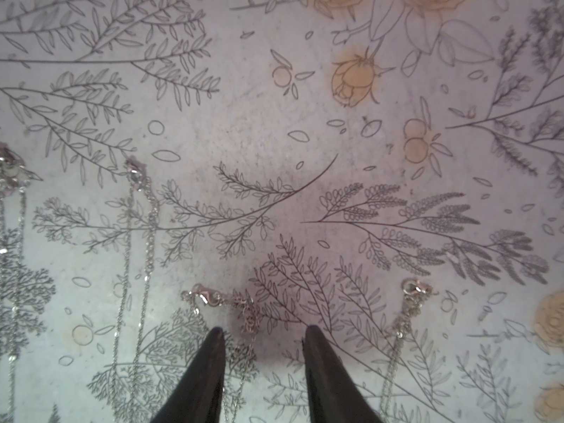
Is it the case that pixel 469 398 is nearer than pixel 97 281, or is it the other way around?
pixel 97 281

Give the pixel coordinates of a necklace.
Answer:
[247,311]

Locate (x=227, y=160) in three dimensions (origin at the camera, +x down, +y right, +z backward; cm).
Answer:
(-1.9, -2.2, -9.3)

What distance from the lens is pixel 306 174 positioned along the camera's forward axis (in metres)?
0.097

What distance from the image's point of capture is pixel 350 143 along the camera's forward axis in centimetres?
9.7

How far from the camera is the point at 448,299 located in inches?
4.31

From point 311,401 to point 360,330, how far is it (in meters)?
0.034

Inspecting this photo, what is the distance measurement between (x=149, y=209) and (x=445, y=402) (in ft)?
0.505

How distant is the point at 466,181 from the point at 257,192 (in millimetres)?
87

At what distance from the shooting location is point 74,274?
0.090 m

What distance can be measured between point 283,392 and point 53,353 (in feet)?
0.328

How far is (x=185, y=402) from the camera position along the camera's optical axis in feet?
0.195

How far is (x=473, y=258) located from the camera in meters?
0.109

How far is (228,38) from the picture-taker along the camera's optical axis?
0.288ft

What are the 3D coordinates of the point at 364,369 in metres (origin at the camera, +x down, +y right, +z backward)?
(0.065, 0.036, -0.109)

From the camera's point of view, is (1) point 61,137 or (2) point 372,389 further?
(2) point 372,389

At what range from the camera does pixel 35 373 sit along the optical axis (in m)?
0.093
